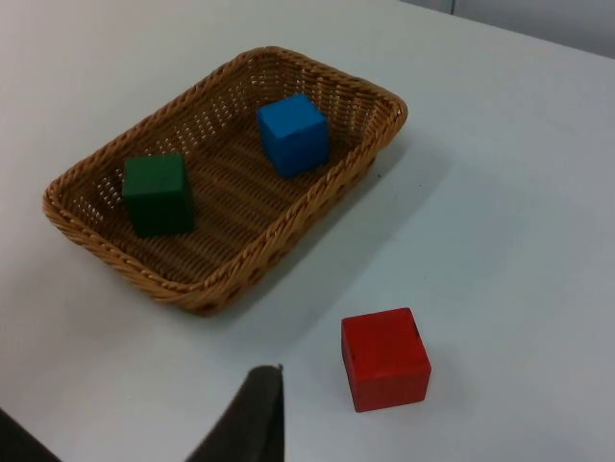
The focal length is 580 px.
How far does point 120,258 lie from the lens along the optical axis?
1.432ft

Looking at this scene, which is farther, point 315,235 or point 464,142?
point 464,142

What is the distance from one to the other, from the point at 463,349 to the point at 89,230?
0.977 ft

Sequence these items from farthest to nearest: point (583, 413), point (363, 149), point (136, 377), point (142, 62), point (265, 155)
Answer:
1. point (142, 62)
2. point (265, 155)
3. point (363, 149)
4. point (136, 377)
5. point (583, 413)

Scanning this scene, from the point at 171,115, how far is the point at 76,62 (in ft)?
0.845

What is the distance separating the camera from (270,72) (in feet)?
2.005

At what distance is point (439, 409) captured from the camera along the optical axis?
1.342 ft

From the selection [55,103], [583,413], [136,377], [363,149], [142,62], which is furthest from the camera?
[142,62]

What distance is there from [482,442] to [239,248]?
243 millimetres

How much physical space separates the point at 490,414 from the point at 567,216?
0.688 ft

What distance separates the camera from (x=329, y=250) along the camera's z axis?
20.02 inches

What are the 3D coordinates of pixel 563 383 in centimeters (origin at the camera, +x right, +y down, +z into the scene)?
(18.1, 9.6, 41.7)

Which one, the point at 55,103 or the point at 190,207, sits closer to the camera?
the point at 190,207

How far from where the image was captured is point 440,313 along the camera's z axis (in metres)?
0.460

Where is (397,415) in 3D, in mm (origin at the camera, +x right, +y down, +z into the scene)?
(63, 116, 408)

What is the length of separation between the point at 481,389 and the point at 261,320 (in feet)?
0.563

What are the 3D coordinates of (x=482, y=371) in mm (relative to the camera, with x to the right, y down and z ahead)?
(128, 89, 426)

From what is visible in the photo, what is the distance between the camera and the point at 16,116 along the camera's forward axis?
0.658 m

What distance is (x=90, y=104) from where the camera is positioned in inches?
26.26

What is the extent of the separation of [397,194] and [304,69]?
0.161m

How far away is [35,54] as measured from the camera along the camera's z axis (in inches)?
29.23

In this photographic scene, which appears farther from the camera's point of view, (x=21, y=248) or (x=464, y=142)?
(x=464, y=142)

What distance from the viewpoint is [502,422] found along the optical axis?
1.315 feet
